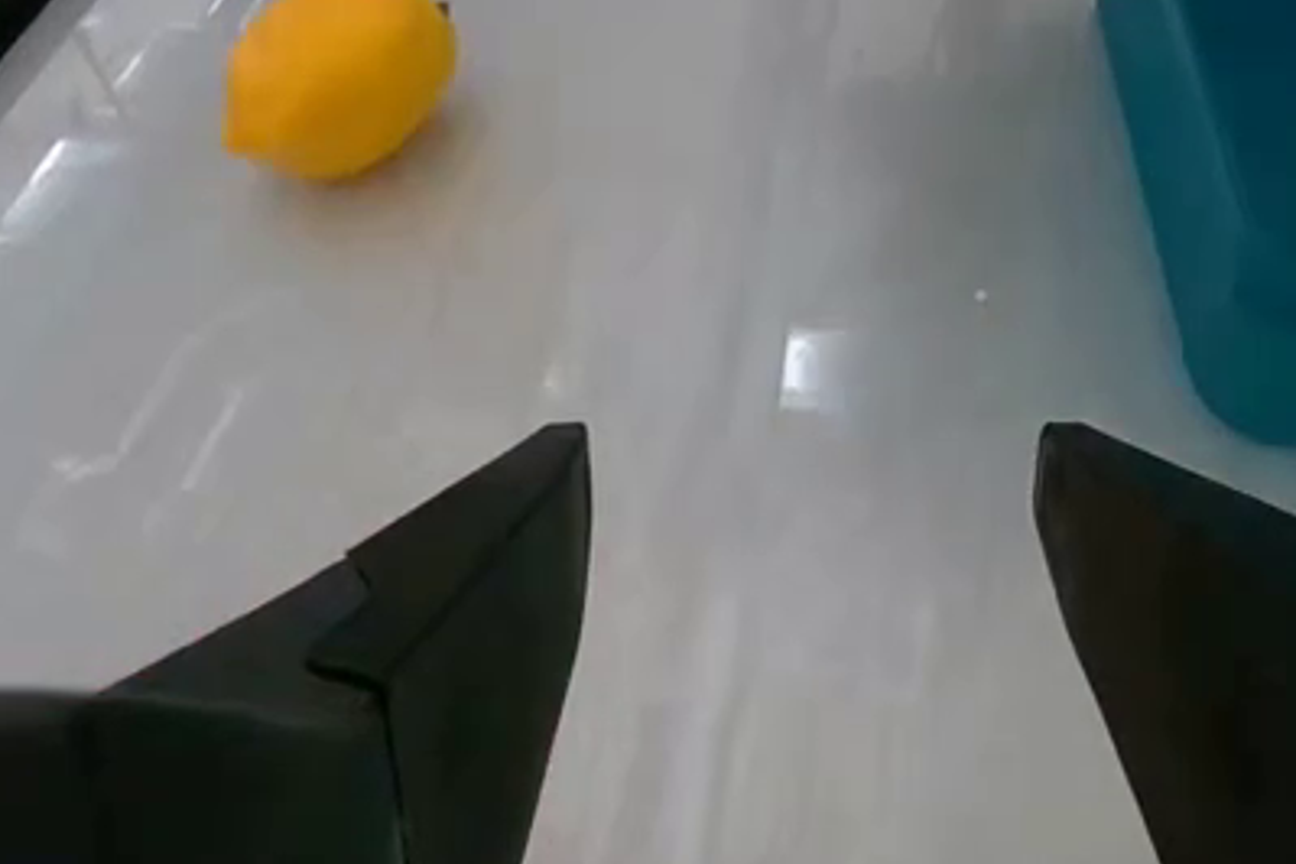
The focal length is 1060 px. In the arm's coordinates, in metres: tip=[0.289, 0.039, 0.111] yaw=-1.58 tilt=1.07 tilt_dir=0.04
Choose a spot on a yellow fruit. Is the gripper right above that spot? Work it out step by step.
Yellow fruit: pixel (339, 69)
Spot straight below the gripper: (842, 813)
Offset right in the image ≈ -0.121 m
Offset up in the image ≈ 0.177 m
Image right, in the arm's axes = (cos(yaw), sin(yaw)) = (cos(-1.58), sin(-1.58)) = (-0.009, -1.000)
Image up, in the arm's axes = (-sin(yaw), cos(yaw)) = (1.000, -0.009)
Move = offset right × image right + offset up × image up = -0.121 × (-0.009, -1.000) + 0.177 × (1.000, -0.009) = (0.178, 0.119) m
Target = tip + move = (0.289, 0.039) + (0.178, 0.119) = (0.467, 0.158) m
Distance to move = √(0.178² + 0.119²) = 0.214 m
Lined up (within 0.02 m)? 0.214 ≥ 0.02, so no
